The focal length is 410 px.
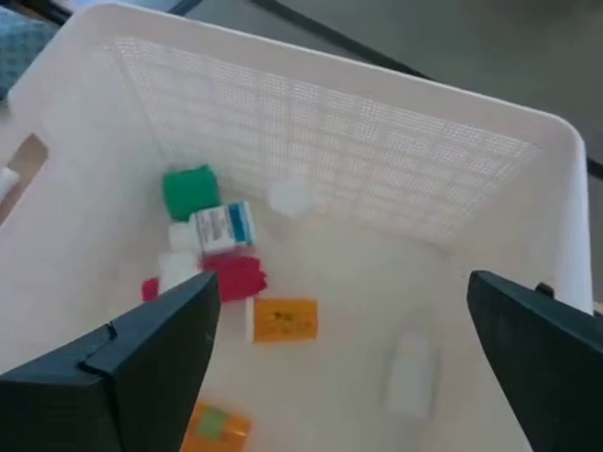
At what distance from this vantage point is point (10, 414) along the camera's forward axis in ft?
0.139

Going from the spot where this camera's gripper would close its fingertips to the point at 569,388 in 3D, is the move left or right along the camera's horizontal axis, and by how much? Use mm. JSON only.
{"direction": "right", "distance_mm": 33}

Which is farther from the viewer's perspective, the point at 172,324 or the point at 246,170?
the point at 246,170

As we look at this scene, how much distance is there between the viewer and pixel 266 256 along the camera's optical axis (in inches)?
16.99

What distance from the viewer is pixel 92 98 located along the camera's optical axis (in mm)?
358

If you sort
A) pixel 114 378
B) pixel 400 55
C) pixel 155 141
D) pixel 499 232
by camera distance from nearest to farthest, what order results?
pixel 114 378, pixel 499 232, pixel 155 141, pixel 400 55

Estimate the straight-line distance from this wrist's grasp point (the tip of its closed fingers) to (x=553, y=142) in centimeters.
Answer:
23.5

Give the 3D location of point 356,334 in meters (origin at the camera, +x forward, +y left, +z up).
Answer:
(0.401, -0.054, -0.107)

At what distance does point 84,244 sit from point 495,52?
198.6 centimetres

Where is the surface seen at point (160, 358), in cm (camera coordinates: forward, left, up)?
(7.3, 2.5, -2.4)

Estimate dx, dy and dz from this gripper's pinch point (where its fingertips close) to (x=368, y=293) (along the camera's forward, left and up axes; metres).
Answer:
(0.310, -0.055, -0.051)

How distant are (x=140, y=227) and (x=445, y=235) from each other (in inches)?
12.57

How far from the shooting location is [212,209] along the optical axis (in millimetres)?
427

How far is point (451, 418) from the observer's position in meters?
0.343

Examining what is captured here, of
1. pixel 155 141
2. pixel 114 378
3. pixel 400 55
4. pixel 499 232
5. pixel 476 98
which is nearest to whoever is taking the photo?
pixel 114 378

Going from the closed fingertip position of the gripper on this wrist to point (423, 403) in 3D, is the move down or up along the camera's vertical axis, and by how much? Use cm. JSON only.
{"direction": "down", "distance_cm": 14.3}

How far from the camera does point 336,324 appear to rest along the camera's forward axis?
404 millimetres

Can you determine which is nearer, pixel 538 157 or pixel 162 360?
pixel 162 360

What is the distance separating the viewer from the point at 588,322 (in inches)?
2.88

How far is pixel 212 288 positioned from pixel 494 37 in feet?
7.240

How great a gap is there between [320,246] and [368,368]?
133mm

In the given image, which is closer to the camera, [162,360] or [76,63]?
[162,360]

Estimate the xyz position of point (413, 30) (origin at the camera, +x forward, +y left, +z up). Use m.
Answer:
(1.881, -0.527, 0.913)

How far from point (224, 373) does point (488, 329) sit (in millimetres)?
329

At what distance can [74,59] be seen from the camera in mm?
328

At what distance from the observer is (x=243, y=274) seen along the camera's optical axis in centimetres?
40.3

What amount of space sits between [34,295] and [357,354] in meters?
0.306
